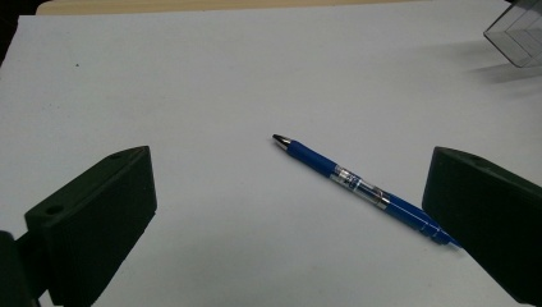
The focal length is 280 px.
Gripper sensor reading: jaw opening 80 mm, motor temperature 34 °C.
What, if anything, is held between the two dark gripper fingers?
The gripper isn't holding anything.
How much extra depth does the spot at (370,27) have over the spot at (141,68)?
About 0.120 metres
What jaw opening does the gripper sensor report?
The sensor reports a jaw opening of 80 mm.
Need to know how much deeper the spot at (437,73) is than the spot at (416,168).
About 0.104 metres
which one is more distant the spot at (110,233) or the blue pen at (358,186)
The blue pen at (358,186)
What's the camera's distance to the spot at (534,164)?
About 0.247 metres
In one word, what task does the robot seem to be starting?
Grasping
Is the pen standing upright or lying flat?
The pen is lying flat.
